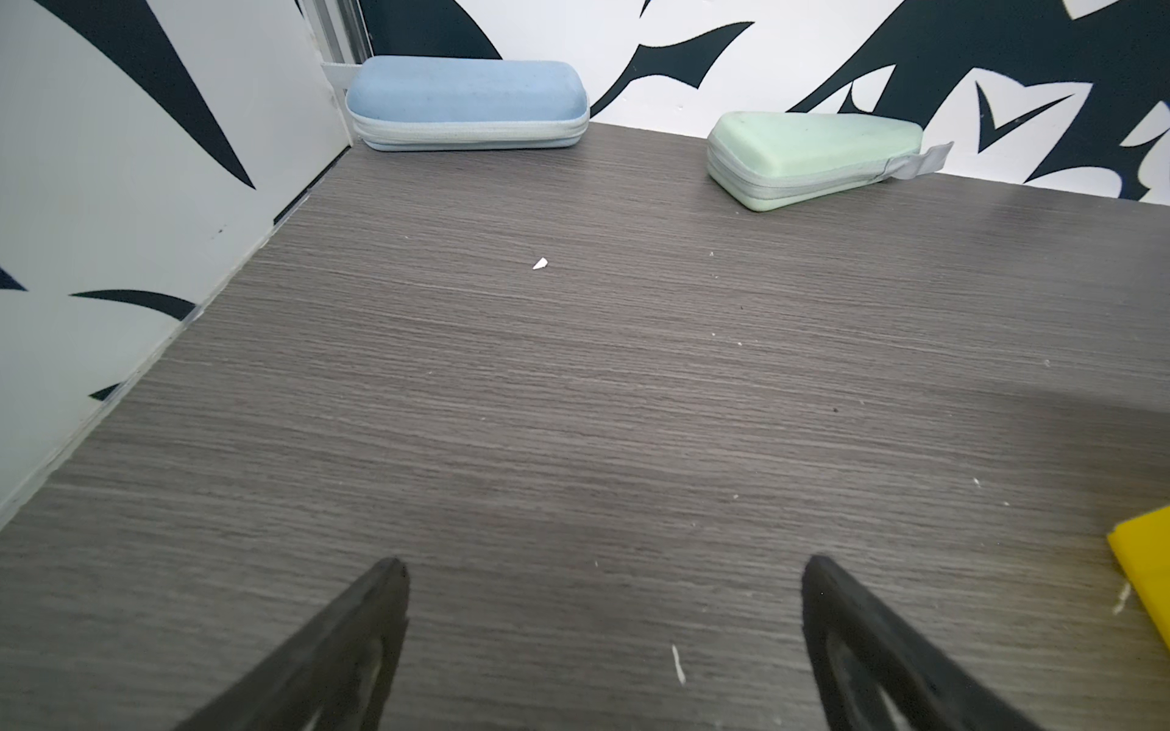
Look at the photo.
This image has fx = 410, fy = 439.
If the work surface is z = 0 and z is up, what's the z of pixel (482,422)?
about 0 mm
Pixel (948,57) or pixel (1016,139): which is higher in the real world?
pixel (948,57)
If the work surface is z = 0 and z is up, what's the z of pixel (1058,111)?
about 55 mm
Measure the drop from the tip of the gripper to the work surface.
about 60 mm
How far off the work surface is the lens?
about 165 mm
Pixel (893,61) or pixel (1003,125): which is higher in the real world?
pixel (893,61)
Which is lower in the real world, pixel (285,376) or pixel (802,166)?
pixel (285,376)
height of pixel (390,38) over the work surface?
about 43 mm
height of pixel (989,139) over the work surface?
about 27 mm
